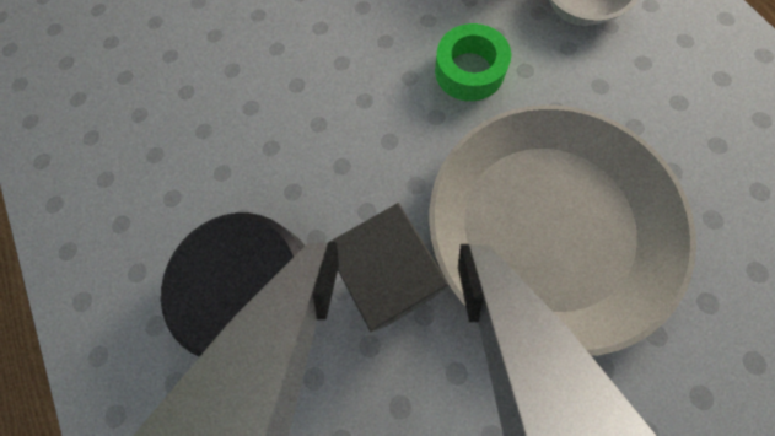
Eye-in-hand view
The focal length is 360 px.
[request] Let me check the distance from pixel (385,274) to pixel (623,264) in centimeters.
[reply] 17.6
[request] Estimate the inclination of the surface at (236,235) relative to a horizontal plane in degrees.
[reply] 0
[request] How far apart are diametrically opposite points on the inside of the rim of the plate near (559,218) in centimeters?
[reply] 15.2
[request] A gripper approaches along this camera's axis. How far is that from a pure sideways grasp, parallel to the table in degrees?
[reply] 74
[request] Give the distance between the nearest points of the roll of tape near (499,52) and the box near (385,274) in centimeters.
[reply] 11.9
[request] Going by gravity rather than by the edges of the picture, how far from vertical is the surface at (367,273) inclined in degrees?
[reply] 90
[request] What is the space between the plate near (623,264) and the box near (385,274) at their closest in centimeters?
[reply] 1.1
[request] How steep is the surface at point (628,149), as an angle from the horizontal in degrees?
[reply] 39
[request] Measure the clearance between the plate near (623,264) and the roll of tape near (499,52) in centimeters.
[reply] 2.4
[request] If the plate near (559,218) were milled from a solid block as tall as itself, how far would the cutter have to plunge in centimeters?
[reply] 1.6
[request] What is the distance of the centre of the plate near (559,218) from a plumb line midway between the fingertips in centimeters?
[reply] 10.4
